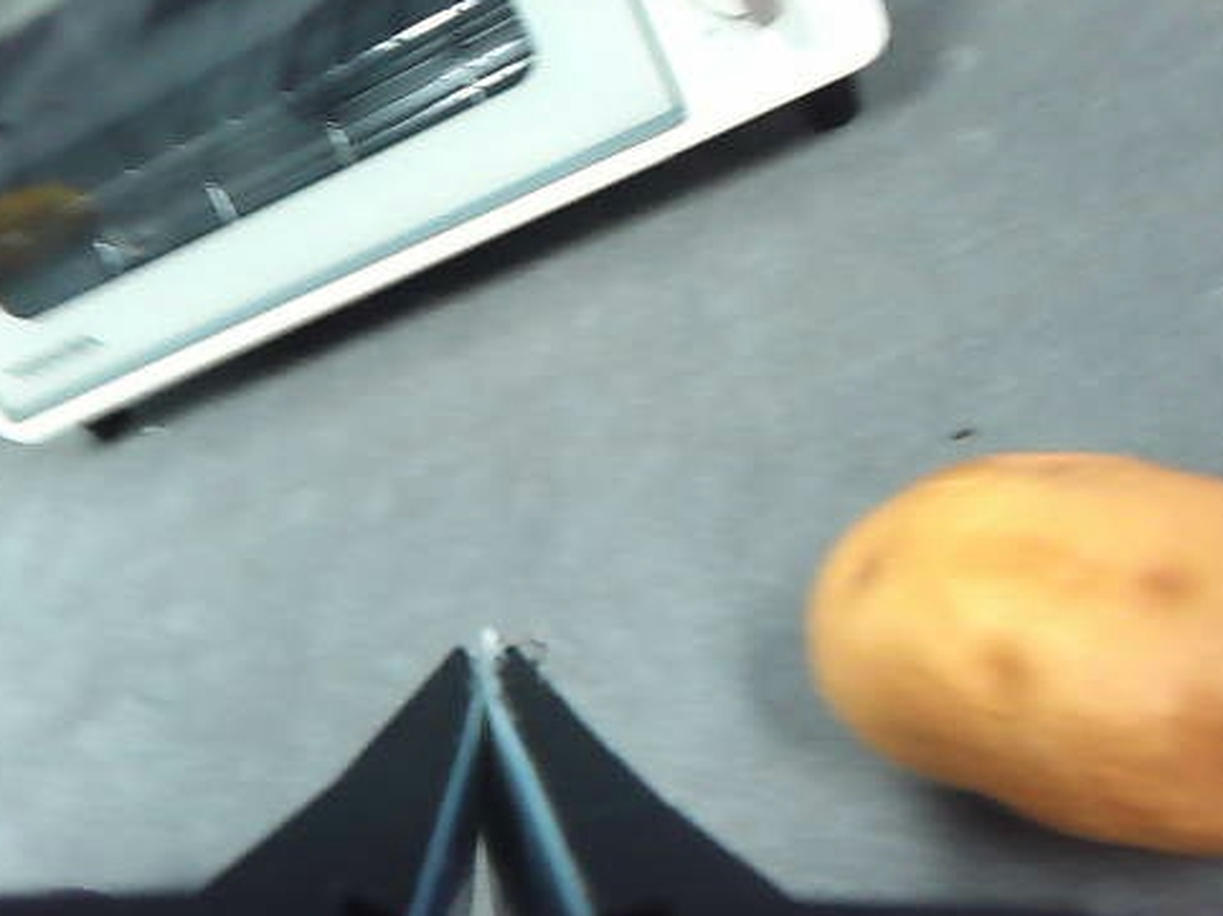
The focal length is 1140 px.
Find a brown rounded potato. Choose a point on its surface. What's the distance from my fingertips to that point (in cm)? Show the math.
Where the fingertips would meet: at (488, 674), depth ≈ 13.4 cm
Brown rounded potato: at (1046, 628), depth ≈ 17.6 cm
Forward = object depth - fingertip depth = 17.6 - 13.4 = 4.2 cm
Right of the fingertips ≈ 8.5 cm
Down from the fingertips ≈ 0.1 cm
Total distance = √(forward² + right² + down²) = √(4.2² + 8.5² + 0.1²) = 9.5 cm
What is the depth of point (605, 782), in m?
0.10
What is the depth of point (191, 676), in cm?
35.7
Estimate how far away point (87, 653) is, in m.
0.39
